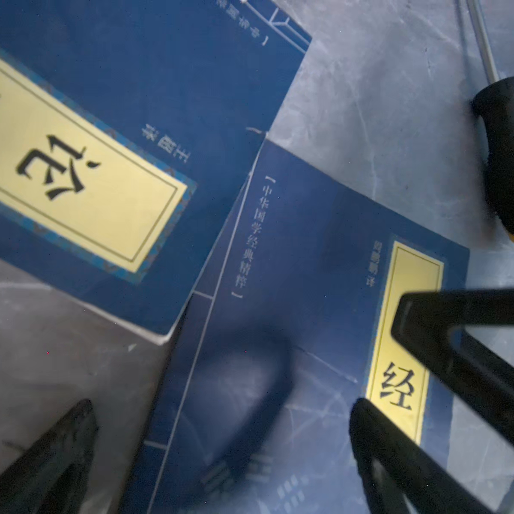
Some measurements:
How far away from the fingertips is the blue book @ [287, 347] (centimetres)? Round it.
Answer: Approx. 4 centimetres.
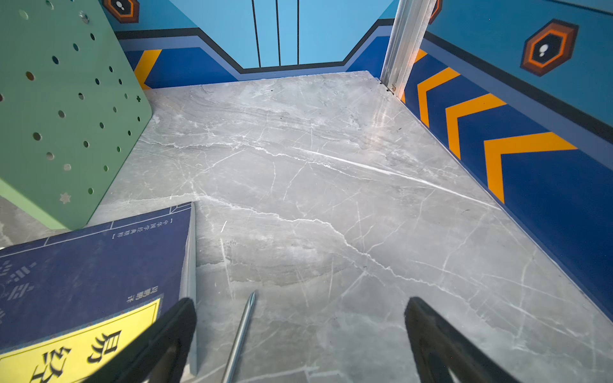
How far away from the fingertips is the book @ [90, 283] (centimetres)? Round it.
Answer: Approx. 17 centimetres.
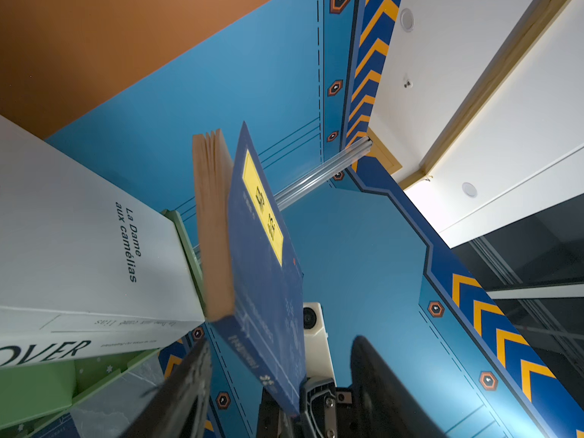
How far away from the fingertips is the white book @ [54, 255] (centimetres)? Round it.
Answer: Approx. 21 centimetres.
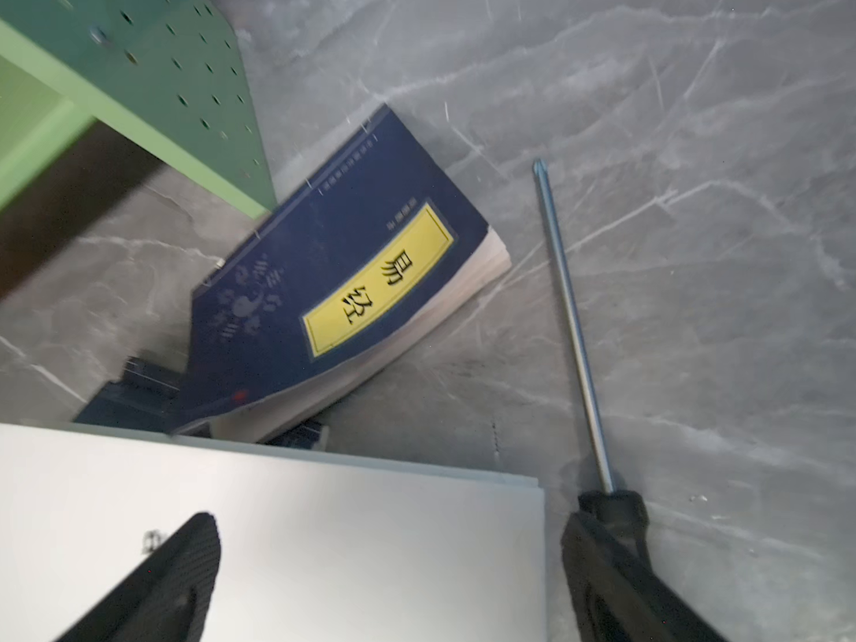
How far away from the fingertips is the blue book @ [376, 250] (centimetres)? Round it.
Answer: Approx. 15 centimetres.
